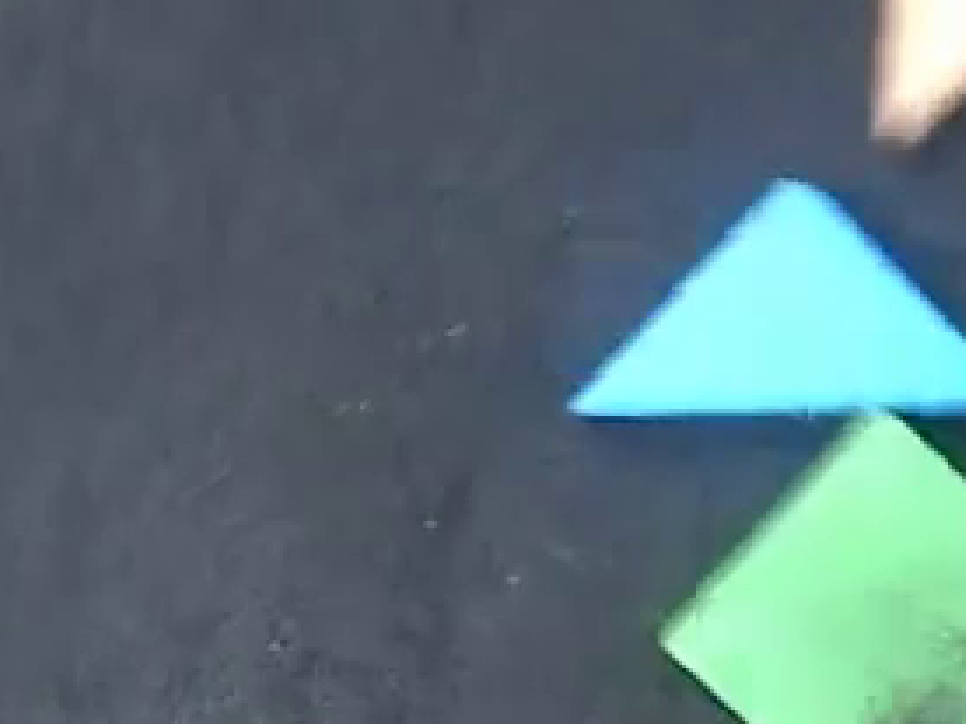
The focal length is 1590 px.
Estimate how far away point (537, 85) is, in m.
0.173
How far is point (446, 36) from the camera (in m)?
0.173
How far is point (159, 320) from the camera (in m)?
0.179
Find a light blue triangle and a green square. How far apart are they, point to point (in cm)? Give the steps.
Light blue triangle: at (799, 320), depth ≈ 16.9 cm
Green square: at (887, 624), depth ≈ 17.1 cm
Gap in the image plane ≈ 3.4 cm
Depth gap = 17.1 - 16.9 = 0.2 cm
Distance = sqrt(gap in the image plane^2 + depth gap^2) = sqrt(3.4^2 + 0.2^2) = 3.4 cm
